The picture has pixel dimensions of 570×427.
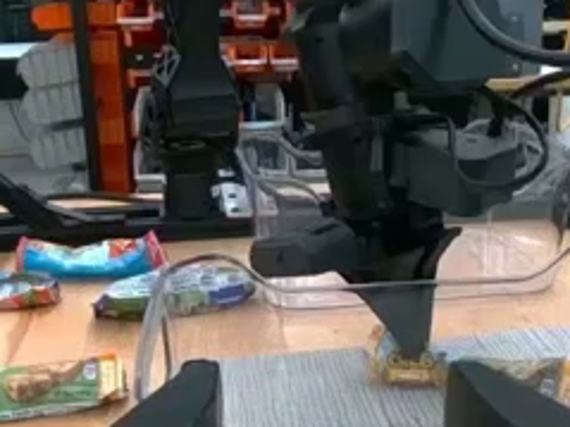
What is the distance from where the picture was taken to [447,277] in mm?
607

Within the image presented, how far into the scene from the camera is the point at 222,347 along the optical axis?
51.9 cm

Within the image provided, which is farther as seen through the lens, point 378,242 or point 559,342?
point 559,342

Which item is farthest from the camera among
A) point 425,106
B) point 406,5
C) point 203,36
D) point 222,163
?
point 222,163

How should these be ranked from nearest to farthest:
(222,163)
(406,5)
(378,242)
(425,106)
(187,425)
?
(187,425) < (406,5) < (425,106) < (378,242) < (222,163)

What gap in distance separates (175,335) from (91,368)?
78mm

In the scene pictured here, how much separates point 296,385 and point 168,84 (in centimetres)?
32.8

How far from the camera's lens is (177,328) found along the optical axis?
54.9 centimetres

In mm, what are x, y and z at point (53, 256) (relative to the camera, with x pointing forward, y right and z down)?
(644, -196, 37)

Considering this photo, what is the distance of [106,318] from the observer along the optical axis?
0.56m

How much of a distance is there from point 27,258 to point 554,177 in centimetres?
43.3

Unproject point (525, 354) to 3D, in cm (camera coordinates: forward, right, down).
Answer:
(49.8, 15.5, 9.2)

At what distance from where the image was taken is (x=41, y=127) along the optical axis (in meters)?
2.73

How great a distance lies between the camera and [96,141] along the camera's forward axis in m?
2.48

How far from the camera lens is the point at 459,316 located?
0.55 metres

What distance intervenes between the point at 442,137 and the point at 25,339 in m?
0.32

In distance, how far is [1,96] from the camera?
143.00 inches

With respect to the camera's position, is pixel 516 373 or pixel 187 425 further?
pixel 516 373

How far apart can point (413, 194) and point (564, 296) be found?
0.730 ft

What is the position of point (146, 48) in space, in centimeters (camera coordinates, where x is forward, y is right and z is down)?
(229.7, -41.1, -48.3)

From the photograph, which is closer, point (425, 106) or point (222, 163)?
point (425, 106)

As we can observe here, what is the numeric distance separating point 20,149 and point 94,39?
4.664ft

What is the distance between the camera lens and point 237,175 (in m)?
0.77
